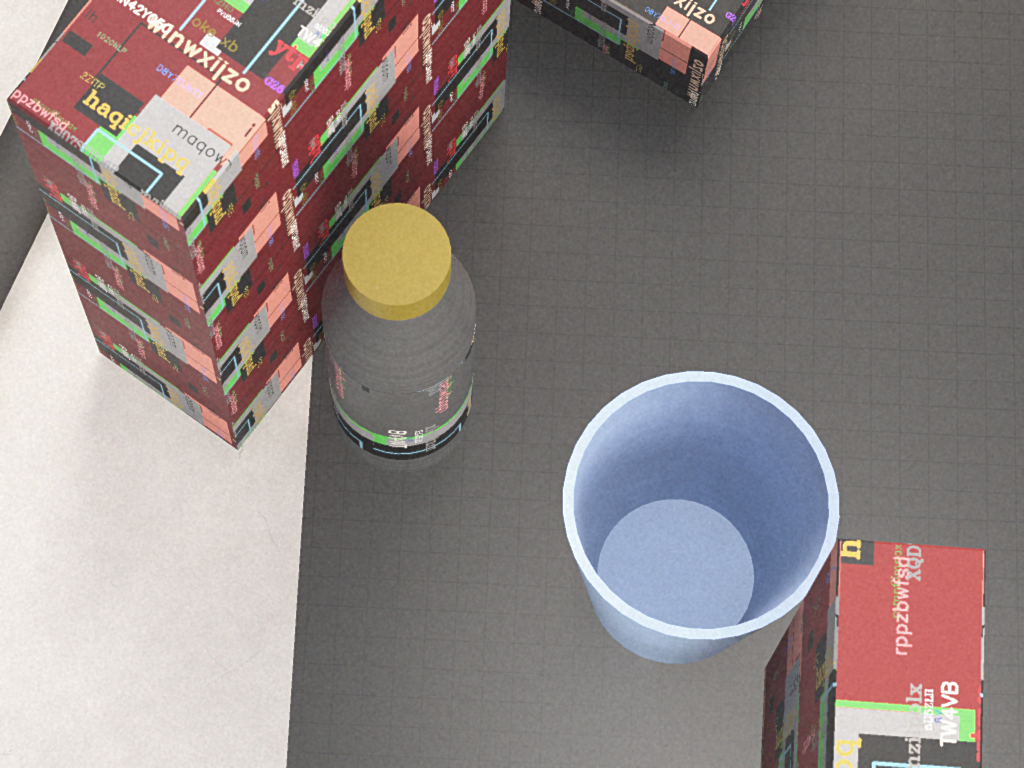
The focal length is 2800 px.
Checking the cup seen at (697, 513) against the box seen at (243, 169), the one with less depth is the box.
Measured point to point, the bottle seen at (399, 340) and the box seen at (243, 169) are 9.0cm apart.
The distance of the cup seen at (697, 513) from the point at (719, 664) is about 4.9cm.
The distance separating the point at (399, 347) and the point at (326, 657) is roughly 13.5cm.
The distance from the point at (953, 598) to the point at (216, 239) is 21.4cm.
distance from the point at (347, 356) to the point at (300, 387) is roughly 10.7cm
